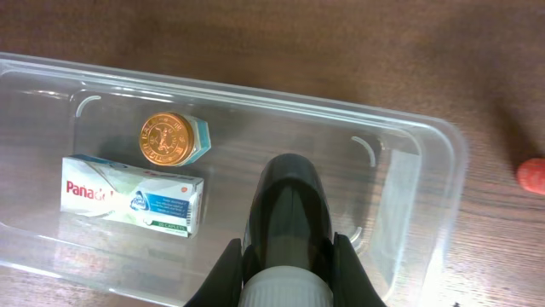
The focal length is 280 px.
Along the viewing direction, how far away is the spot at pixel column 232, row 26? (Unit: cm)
The spot at pixel column 232, row 26 sits about 24.2 centimeters away.
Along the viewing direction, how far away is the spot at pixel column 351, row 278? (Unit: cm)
The spot at pixel column 351, row 278 sits about 6.5 centimeters away.
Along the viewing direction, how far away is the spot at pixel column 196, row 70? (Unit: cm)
The spot at pixel column 196, row 70 sits about 24.9 centimeters away.
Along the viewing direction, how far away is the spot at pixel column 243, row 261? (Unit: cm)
The spot at pixel column 243, row 261 sits about 7.6 centimeters away.
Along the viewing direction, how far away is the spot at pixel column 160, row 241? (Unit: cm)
The spot at pixel column 160, row 241 sits about 27.2 centimeters away.
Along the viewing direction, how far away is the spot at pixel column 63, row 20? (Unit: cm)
The spot at pixel column 63, row 20 sits about 26.0 centimeters away.
